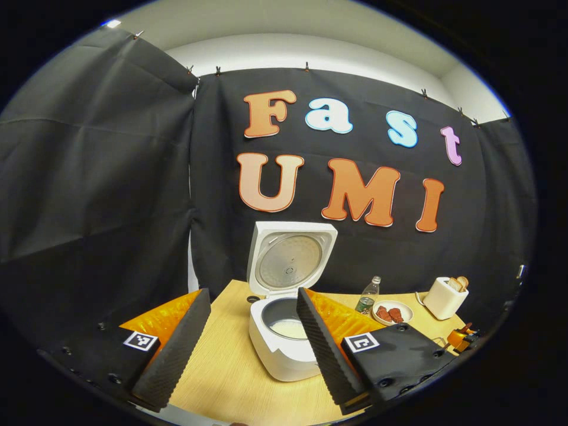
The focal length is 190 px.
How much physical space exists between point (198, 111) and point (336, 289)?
134.2 centimetres

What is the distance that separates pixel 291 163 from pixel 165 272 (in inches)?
33.88

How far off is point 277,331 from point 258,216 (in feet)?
2.000

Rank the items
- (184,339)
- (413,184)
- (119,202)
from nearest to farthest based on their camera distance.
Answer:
1. (184,339)
2. (119,202)
3. (413,184)

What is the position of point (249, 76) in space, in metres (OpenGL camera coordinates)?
(-0.151, 0.902, -0.816)

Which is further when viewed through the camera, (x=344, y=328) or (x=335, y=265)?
(x=335, y=265)

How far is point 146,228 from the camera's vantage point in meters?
0.635

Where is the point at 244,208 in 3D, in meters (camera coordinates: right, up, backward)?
(-0.200, 0.026, -0.935)

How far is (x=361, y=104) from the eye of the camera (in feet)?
2.526

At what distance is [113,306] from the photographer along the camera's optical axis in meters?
0.409

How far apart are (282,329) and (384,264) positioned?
2.128ft

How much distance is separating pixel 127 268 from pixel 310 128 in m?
1.067

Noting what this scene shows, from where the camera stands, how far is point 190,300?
4.30 inches

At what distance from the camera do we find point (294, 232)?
45.2 centimetres

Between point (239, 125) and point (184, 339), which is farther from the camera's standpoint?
point (239, 125)

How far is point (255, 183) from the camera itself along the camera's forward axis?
901 millimetres

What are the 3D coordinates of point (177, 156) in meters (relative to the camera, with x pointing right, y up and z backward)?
(-0.517, 0.328, -0.796)

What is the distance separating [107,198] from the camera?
1.420 feet

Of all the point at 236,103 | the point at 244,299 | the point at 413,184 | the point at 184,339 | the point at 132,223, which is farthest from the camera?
the point at 236,103

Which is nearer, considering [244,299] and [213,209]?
[244,299]

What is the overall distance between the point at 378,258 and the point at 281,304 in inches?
23.78

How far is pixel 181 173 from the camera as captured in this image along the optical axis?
84.3 cm

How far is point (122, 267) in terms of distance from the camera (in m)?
0.493
